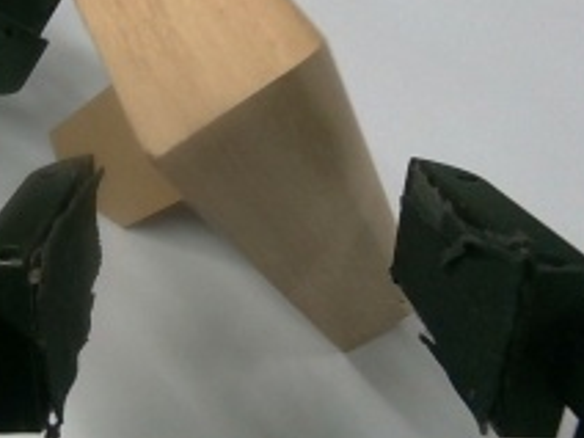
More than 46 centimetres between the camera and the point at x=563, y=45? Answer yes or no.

no

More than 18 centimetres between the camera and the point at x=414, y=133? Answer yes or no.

yes

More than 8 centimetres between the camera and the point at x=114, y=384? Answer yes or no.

yes

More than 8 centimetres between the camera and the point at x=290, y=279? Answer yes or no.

yes

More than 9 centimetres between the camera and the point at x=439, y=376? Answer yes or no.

yes

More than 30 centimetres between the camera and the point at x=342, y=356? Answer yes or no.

no

